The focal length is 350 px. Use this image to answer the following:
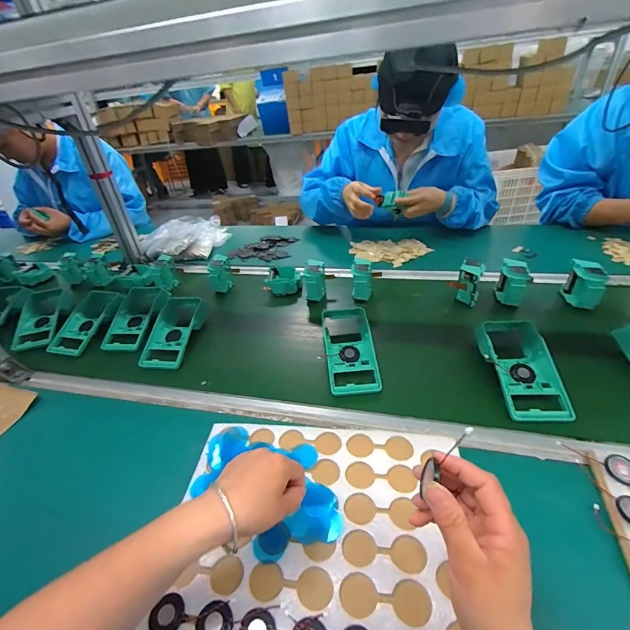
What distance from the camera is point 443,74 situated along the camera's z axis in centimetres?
76.7

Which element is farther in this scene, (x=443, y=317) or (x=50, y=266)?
(x=50, y=266)

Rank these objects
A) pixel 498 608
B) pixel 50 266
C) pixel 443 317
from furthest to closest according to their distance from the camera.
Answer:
pixel 50 266 → pixel 443 317 → pixel 498 608

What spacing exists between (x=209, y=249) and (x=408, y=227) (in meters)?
0.61

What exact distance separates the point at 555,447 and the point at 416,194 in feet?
2.17

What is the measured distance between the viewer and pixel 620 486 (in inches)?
16.51

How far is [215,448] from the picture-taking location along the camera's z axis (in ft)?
1.52

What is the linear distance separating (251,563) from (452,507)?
0.22 metres

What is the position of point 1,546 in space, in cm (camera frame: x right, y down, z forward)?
(-43.0, 31.7, 45.1)

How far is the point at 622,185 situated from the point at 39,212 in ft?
5.81

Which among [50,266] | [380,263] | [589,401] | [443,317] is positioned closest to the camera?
[589,401]

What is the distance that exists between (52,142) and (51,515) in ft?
4.00

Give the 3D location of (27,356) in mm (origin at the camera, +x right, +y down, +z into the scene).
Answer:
(-621, 90, 724)

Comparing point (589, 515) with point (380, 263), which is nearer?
point (589, 515)

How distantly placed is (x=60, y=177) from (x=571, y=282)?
157.3 cm

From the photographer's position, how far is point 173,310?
2.456 ft

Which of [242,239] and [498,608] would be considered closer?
[498,608]

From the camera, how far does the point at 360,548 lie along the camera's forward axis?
1.178 ft

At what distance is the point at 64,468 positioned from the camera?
52.3cm

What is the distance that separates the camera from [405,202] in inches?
36.08

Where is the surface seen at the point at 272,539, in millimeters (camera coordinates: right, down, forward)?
(-47, 237, 366)

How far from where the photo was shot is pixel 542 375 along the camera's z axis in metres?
0.56

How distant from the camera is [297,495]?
350mm
